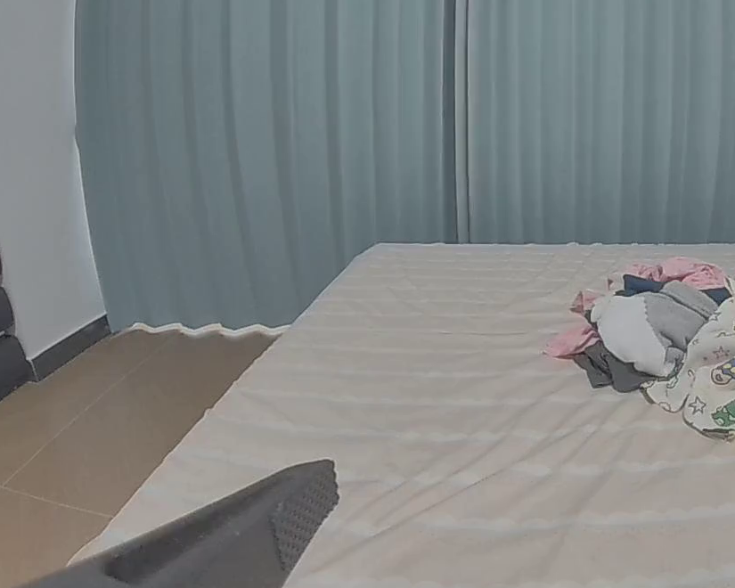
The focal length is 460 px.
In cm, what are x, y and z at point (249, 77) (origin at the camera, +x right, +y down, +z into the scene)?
(-48.0, -78.1, 168.9)

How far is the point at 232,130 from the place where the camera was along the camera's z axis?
1.778 metres

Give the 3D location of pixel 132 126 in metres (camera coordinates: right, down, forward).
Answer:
(-0.996, -0.634, 1.849)

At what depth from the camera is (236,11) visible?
1.612 m

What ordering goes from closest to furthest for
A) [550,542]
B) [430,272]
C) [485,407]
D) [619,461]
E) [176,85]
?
[550,542], [619,461], [485,407], [430,272], [176,85]

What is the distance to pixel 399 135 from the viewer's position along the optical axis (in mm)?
1624

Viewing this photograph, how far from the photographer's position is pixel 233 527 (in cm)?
7.8

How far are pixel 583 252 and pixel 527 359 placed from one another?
2.246ft

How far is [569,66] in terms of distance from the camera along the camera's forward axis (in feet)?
4.563

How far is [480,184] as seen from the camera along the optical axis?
1.604m

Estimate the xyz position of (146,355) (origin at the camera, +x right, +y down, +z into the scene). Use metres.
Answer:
(-0.913, 0.254, 1.953)

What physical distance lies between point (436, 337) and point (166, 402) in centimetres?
112.8

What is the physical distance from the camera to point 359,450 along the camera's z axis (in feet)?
1.879

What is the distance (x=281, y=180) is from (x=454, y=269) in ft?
2.949

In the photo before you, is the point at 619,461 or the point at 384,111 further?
the point at 384,111

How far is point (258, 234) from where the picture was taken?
1.910 metres

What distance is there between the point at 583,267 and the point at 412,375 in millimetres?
646

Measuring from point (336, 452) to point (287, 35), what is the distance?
153.9cm

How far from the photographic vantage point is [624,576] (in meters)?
0.324

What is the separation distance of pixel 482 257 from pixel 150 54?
60.44 inches

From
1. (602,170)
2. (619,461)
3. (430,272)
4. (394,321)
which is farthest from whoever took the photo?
(602,170)

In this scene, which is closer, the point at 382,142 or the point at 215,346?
the point at 382,142
